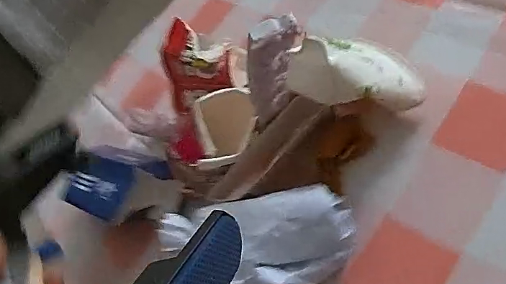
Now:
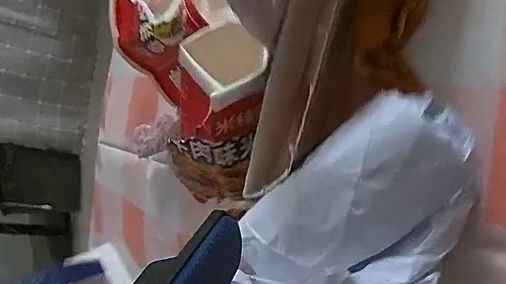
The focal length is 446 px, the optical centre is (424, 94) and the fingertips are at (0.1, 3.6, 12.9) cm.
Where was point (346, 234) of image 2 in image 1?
[262, 242]
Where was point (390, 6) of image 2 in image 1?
[347, 137]
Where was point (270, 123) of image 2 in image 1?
[241, 167]
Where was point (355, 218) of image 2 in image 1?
[272, 236]
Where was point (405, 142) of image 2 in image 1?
[316, 213]
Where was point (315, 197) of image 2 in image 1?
[255, 215]
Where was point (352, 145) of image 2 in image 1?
[287, 201]
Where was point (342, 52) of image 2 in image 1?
[306, 148]
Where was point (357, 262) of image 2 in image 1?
[259, 262]
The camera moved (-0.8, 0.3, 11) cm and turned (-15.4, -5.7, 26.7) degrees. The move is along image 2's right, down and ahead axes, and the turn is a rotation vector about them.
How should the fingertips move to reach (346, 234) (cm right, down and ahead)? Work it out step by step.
In image 1: (262, 242)
Lens distortion: too large to triangulate
Depth by eye: about 13.8 cm
Right of the camera: about -2.5 cm
Down from the camera: about 4.5 cm
From the fingertips = (right, down, depth) - fingertips = (-2.5, 4.5, 13.8) - (0.1, 3.6, 12.9) = (-2.6, 0.9, 0.9) cm
Would closing now pinch that exact spot? maybe
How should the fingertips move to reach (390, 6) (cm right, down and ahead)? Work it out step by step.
In image 1: (347, 137)
Lens distortion: too large to triangulate
Depth by eye: about 19.1 cm
Right of the camera = (x - centre x) * depth / focal length = (390 - 424) * 19.1 / 446 = -1.5 cm
Down from the camera = (y - centre y) * depth / focal length = (6 - 94) * 19.1 / 446 = -3.8 cm
From the fingertips = (right, down, depth) - fingertips = (-1.5, -3.8, 19.1) - (0.1, 3.6, 12.9) = (-1.6, -7.4, 6.2) cm
Would closing now pinch that exact spot? no
